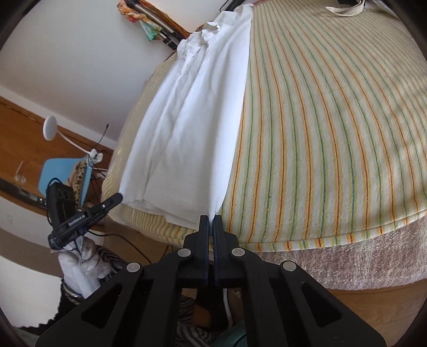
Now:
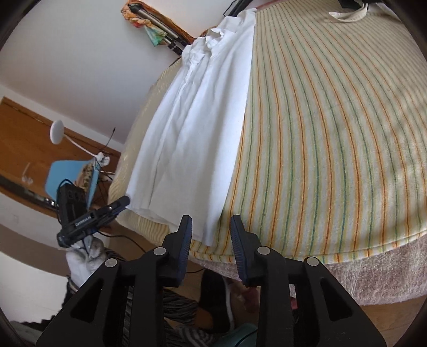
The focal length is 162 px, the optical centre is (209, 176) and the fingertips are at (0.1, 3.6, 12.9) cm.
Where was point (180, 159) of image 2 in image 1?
[177, 147]
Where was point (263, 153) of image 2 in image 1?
[264, 135]
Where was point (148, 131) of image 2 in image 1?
[142, 123]
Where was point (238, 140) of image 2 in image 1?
[238, 125]
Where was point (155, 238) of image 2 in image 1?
[151, 230]
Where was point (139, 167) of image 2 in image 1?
[133, 158]
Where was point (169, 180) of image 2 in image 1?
[165, 168]
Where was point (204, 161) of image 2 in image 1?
[203, 148]
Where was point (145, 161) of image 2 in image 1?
[139, 151]
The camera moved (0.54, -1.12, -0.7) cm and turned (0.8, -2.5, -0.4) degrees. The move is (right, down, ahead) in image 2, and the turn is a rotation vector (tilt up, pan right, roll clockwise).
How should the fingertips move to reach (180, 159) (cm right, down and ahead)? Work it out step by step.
In image 1: (177, 147)
Lens distortion: small
Corrected for the turn = (177, 147) rotated by (-0.8, 2.5, 0.4) degrees = (185, 149)
Parallax in y = 149 - 159 = -10 px
Pixels from centre = 149 - 176 = -27 px
Depth = (focal length * move down - pixels from centre * move ahead) / parallax = (162 * (-1.12) - (-27) * (-0.7)) / (-10) = (-181.44 - 18.9) / (-10) = -200.34 / (-10) = 20.0 cm
Right of the camera = (x - centre x) * depth / focal length = (180 - 209) * 20.0 / 162 = -3.6 cm
Down from the camera = (y - centre y) * depth / focal length = (159 - 176) * 20.0 / 162 = -2.1 cm
Offset = (right, down, depth) - fingertips = (-3.6, -2.1, 20.0) - (0.1, 3.6, 12.9) = (-3.7, -5.7, 7.1) cm
Between the fingers? no
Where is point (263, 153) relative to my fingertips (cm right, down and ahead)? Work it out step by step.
In image 1: (264, 135)
Lens distortion: small
Corrected for the turn = (264, 135) rotated by (-0.8, 2.5, 0.4) degrees = (272, 137)
Parallax in y = 137 - 153 = -16 px
Pixels from centre = 137 - 176 = -39 px
Depth = (focal length * move down - pixels from centre * move ahead) / parallax = (162 * (-1.12) - (-39) * (-0.7)) / (-16) = (-181.44 - 27.3) / (-16) = -208.74 / (-16) = 13.0 cm
Right of the camera: about 4.5 cm
Down from the camera: about -2.0 cm
Offset = (right, down, depth) - fingertips = (4.5, -2.0, 13.0) - (0.1, 3.6, 12.9) = (4.4, -5.6, 0.1) cm
Between the fingers? no
